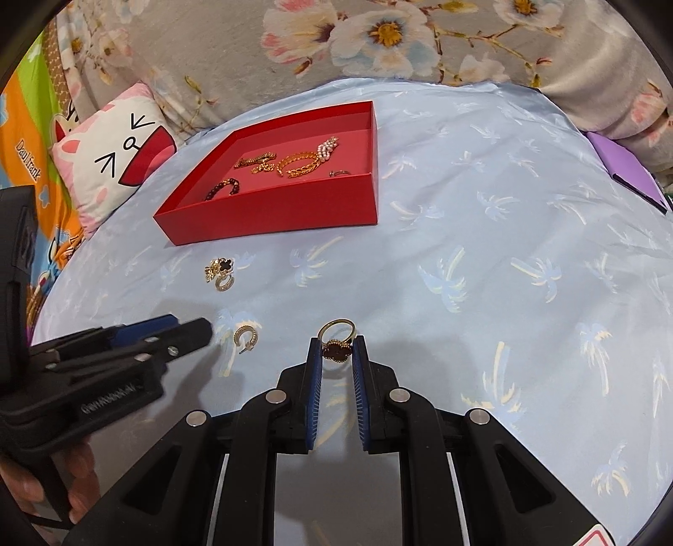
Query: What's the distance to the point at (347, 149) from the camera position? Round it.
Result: I'd say 32 centimeters.
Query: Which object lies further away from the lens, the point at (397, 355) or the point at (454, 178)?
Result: The farther one is the point at (454, 178).
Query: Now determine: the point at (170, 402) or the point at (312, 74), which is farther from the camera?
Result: Looks like the point at (312, 74).
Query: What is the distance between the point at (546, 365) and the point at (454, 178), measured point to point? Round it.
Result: That's roughly 20 centimeters.
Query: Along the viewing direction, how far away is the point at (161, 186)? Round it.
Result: Somewhere near 44 centimeters.
